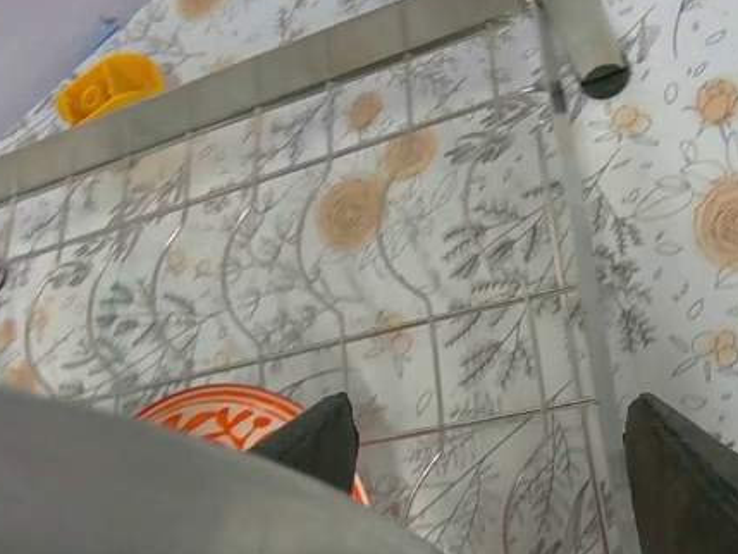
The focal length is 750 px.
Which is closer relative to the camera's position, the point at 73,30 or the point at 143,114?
the point at 143,114

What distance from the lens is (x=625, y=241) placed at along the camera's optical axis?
0.964 ft

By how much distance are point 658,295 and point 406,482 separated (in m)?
0.13

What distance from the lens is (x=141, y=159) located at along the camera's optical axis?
460 millimetres

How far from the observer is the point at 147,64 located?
1.463 ft

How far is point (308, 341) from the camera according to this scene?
1.175ft

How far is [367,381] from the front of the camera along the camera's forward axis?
33.5 cm

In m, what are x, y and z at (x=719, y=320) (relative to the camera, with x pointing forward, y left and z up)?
(0.264, -0.133, -0.016)

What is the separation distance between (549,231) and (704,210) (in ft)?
0.21

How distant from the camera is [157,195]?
444mm

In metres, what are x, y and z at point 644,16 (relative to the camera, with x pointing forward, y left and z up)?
(0.324, -0.123, 0.117)

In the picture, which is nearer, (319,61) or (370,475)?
(370,475)

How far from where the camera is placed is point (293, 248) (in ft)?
1.25

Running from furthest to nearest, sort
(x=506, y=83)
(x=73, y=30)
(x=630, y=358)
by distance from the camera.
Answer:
(x=73, y=30) > (x=506, y=83) > (x=630, y=358)

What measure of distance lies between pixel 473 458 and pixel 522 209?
0.361 feet

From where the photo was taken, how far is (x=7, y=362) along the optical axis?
1.511 feet

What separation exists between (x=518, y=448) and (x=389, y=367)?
0.07 meters

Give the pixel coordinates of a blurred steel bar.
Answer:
(14, 537)
